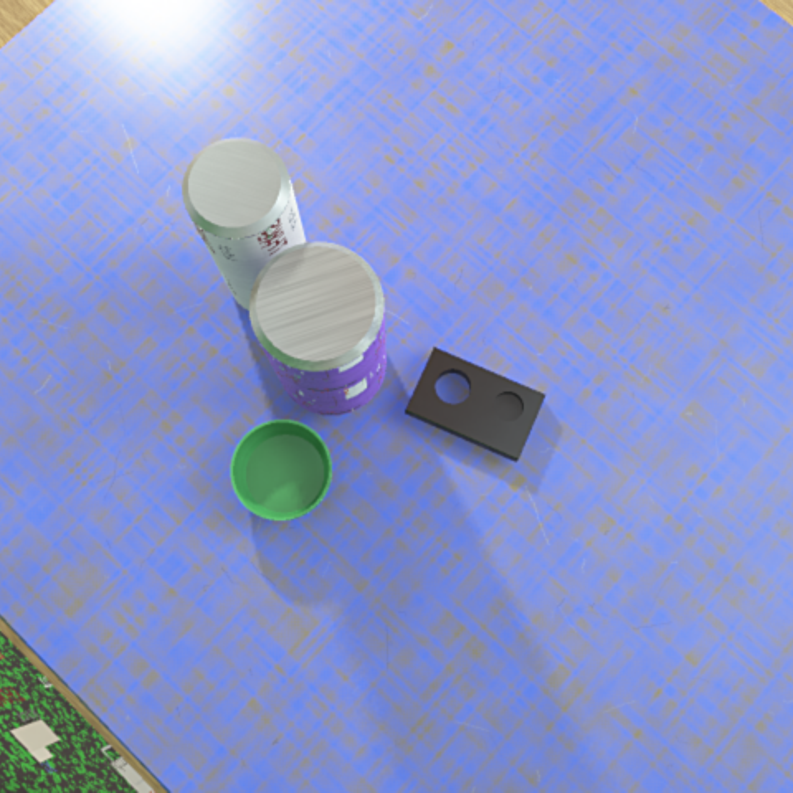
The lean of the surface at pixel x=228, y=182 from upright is 90 deg.
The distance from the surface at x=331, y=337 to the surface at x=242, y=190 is 8.3 cm.
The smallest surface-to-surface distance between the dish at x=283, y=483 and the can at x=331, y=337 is 1.1 cm.
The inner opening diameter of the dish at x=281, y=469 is 5.5 cm.
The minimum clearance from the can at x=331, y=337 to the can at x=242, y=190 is 0.9 cm.
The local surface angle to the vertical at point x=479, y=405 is 90 deg.
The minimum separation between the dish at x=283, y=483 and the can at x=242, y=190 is 6.9 cm.
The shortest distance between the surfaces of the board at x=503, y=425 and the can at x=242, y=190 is 8.5 cm.
